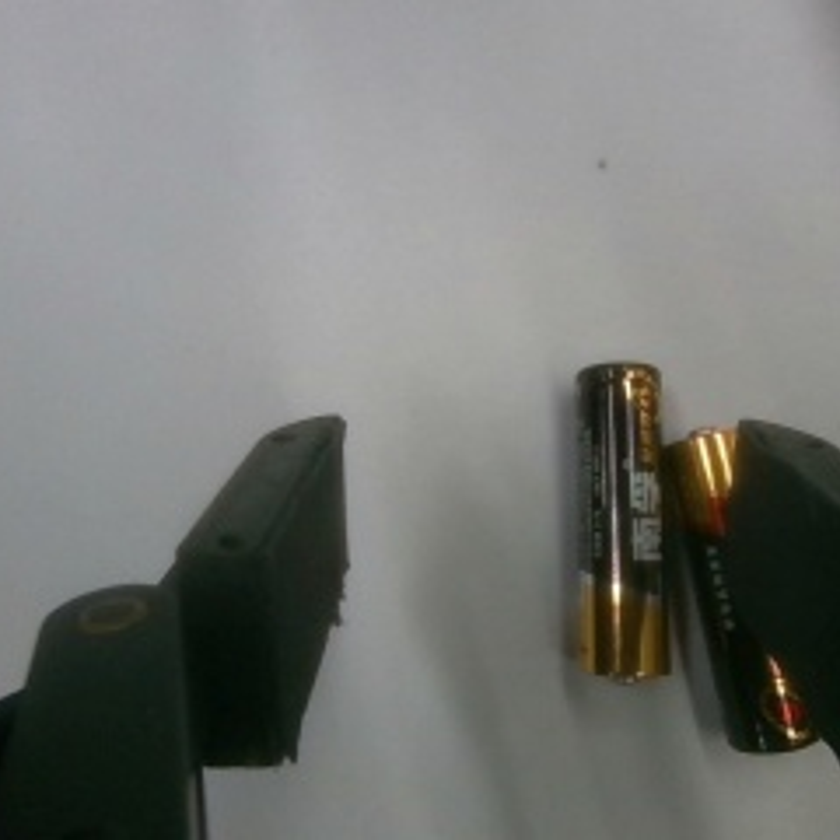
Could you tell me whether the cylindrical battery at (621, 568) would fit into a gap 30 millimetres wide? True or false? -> true
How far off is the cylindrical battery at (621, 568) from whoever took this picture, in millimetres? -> 113 millimetres
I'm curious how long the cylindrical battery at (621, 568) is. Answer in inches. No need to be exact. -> 2 inches
